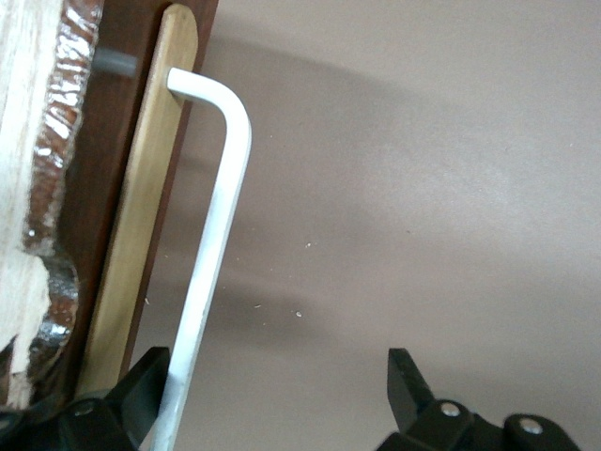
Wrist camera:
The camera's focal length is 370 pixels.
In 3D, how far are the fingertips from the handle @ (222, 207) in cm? Approximately 8.3 centimeters
